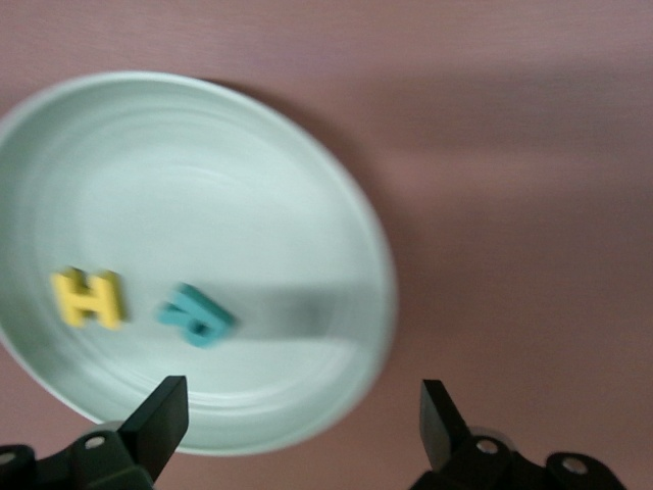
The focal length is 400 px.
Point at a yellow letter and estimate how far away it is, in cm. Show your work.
Position in the image: (78, 300)
Edge pixels: (57, 295), (120, 301)
Apparent size = √((120 - 57)² + (301 - 295)²) = 63 px
Actual size ≈ 3.2 cm
Distance from the camera = focal length · actual size / apparent size = 400 · 3.2 / 63 = 20.3 cm
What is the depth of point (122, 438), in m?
0.112
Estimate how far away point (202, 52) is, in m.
0.166
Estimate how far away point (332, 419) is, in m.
0.203
